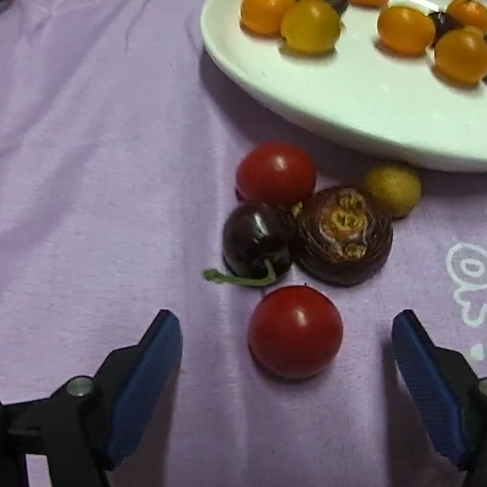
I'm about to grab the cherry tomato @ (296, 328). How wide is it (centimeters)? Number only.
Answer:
2.9
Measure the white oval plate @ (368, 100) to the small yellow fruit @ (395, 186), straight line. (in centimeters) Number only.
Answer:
7.2
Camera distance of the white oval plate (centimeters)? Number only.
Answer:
19.4
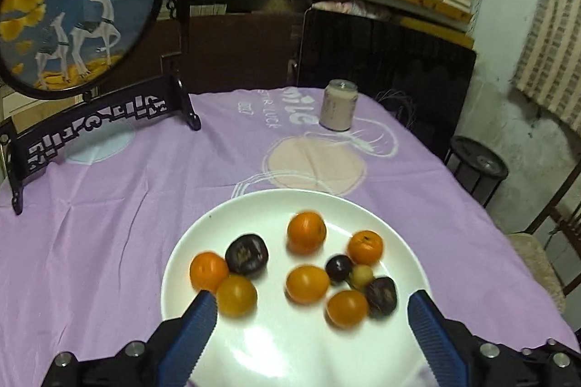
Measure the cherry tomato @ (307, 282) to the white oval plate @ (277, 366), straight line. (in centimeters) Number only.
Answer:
8.1
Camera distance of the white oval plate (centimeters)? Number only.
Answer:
21.5
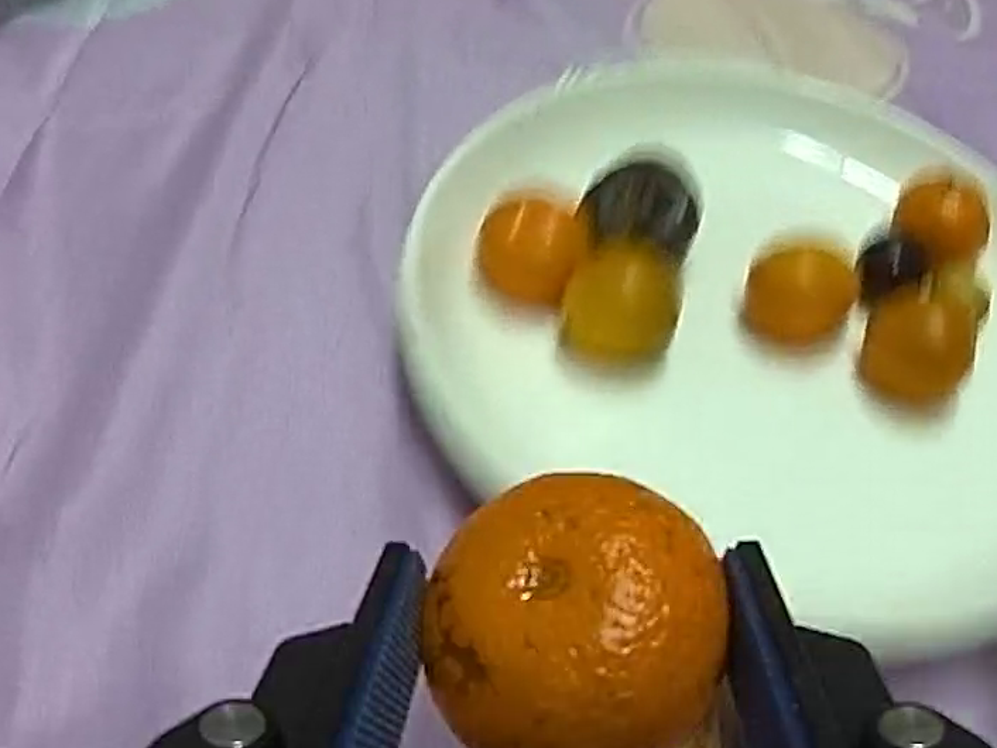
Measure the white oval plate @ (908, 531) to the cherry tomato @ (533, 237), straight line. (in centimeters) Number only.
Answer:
14.9
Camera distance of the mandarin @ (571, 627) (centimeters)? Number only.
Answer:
10.1
